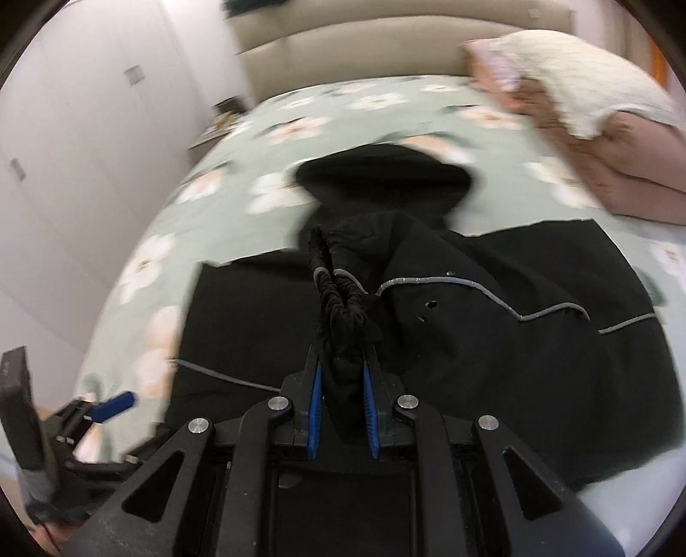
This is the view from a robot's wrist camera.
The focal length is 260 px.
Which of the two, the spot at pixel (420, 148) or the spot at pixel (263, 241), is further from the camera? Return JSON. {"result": "spot at pixel (420, 148)"}
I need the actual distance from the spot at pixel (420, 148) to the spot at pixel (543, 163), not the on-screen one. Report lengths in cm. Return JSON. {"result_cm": 30.1}
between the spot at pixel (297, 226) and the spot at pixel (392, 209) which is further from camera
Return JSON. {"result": "spot at pixel (297, 226)"}
